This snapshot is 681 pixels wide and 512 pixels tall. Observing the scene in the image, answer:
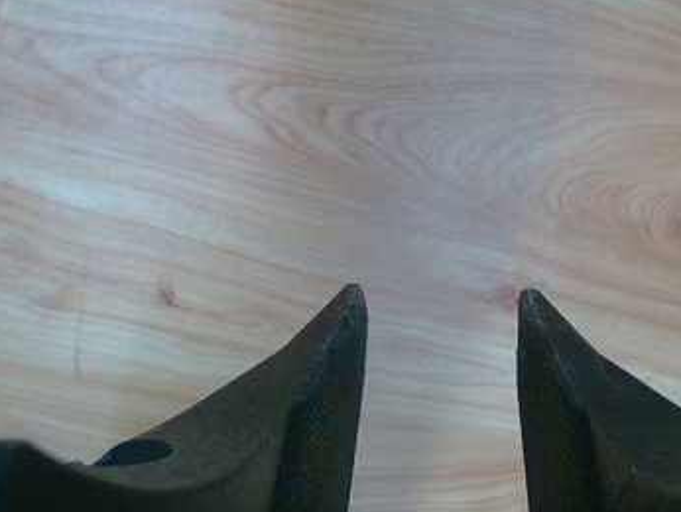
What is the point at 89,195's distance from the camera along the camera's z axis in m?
0.274

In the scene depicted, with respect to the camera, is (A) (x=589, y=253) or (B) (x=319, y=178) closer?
(B) (x=319, y=178)

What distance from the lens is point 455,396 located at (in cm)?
32.5

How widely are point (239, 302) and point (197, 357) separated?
0.028 m

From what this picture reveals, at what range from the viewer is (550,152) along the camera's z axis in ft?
0.931

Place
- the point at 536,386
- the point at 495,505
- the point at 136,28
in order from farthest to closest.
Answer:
the point at 495,505, the point at 136,28, the point at 536,386

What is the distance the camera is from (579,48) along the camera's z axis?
0.268m

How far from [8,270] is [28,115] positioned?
2.23 inches

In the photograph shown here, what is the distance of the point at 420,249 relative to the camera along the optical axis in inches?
11.62

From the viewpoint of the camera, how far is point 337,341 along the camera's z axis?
115 millimetres

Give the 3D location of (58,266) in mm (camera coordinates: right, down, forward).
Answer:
(-97, 3, 284)

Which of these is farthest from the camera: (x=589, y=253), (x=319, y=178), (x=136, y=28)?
(x=589, y=253)

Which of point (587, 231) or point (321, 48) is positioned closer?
point (321, 48)

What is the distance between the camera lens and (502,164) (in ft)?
0.932

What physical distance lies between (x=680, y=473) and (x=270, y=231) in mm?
229

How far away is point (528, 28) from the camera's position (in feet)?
0.865

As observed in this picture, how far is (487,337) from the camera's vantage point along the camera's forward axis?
1.034 ft

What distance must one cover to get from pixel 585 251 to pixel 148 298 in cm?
16.9

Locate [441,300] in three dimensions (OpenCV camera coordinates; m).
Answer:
(0.041, 0.018, 0.306)

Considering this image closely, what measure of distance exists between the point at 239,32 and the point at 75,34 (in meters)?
0.051

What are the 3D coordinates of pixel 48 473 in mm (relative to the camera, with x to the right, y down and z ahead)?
(-14, 10, 39)

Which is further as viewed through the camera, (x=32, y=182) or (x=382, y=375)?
(x=382, y=375)

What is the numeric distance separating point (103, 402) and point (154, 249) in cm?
6.6
